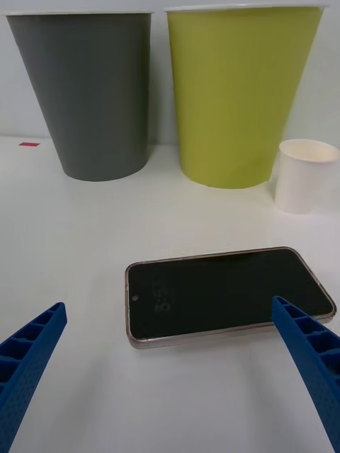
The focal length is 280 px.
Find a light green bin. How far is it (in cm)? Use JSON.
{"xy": [237, 99], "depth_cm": 34.7}
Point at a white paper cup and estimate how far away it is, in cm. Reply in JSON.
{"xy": [304, 176], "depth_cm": 33.6}
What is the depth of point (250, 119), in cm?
36.5
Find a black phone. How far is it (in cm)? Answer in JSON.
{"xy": [222, 294], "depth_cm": 22.6}
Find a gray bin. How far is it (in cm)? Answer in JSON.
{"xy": [88, 99], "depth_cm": 37.9}
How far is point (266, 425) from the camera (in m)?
0.18
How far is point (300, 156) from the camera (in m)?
0.37
